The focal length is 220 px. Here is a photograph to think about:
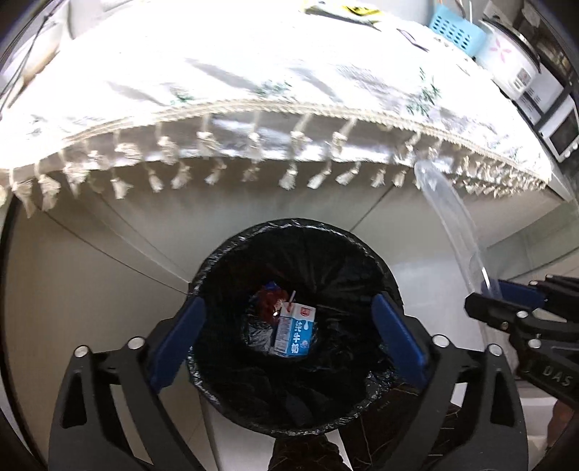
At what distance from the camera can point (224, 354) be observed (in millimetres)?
293

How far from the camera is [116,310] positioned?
0.277 metres

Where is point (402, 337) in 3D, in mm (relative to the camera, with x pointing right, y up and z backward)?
(50, -43, -80)

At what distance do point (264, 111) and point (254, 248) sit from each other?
0.198 meters

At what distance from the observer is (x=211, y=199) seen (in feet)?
0.864

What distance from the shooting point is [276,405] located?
239 millimetres

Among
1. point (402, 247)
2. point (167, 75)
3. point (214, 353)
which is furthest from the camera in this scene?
point (402, 247)

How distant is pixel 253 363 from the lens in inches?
14.03

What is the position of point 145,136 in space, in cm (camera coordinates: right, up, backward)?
(-9.1, 6.5, -11.0)

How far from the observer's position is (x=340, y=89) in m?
0.110

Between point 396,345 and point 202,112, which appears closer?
point 396,345

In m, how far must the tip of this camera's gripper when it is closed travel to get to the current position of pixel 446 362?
0.095

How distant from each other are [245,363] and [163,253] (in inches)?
10.99

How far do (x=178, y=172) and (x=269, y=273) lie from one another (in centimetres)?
26.8

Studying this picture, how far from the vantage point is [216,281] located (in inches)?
10.54

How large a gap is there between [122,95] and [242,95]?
0.240ft

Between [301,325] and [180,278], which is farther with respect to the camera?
[180,278]

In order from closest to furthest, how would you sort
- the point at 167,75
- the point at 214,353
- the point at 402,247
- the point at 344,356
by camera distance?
the point at 167,75, the point at 214,353, the point at 344,356, the point at 402,247

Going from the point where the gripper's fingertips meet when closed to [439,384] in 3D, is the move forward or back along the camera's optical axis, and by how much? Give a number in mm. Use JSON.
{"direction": "back", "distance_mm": 85}

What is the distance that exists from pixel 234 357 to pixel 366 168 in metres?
0.334

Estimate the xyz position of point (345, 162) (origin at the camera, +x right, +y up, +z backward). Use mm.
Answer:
(50, 65, -179)

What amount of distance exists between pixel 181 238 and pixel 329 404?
35.3 cm

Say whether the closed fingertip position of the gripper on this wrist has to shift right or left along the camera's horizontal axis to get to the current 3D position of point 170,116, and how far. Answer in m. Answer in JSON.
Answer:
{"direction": "left", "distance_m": 0.066}

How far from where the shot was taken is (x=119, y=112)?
0.087 metres

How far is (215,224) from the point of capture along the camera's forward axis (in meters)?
0.328

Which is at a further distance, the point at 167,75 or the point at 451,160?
the point at 451,160

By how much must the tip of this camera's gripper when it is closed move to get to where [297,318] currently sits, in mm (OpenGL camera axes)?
(22, -130, -309)
